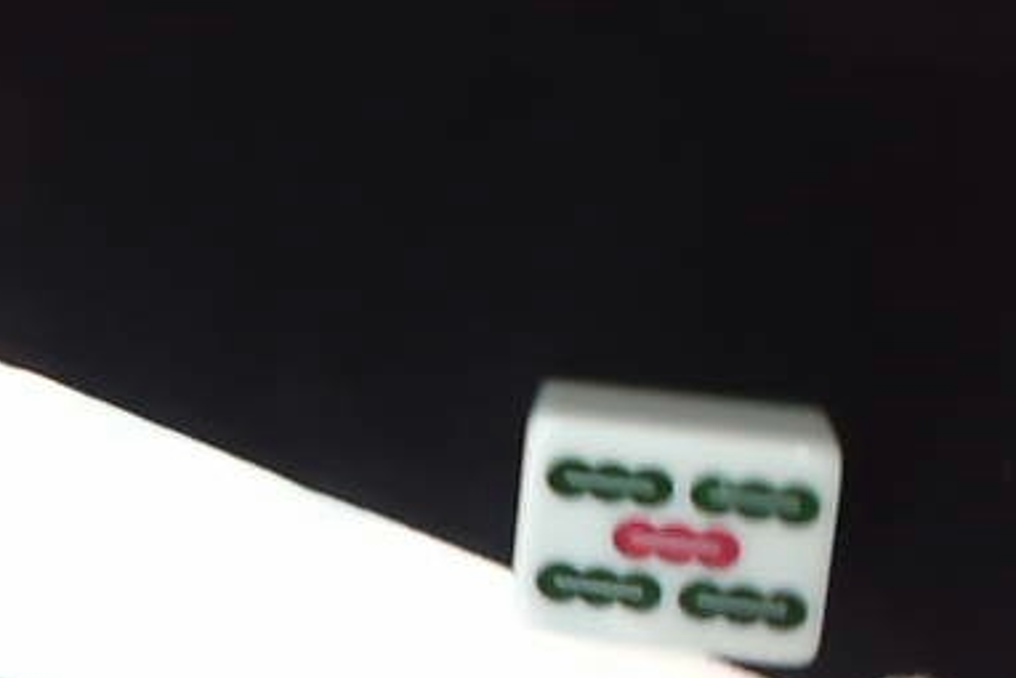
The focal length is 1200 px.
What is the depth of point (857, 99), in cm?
18.0
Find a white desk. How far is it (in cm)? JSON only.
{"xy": [81, 594], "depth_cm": 20.8}
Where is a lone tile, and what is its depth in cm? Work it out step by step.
Pixel: (679, 525)
Endpoints: (517, 508), (832, 543)
Size in the image = √((832 − 517)² + (543 − 508)²) = 317 px
Actual size ≈ 4.4 cm
Depth = focal length × actual size ÷ size in the image = 1200 × 4.4 ÷ 317 = 16.7 cm
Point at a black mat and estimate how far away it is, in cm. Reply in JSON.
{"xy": [216, 9], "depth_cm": 18.8}
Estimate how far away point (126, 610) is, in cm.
20.7
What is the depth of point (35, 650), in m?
0.211
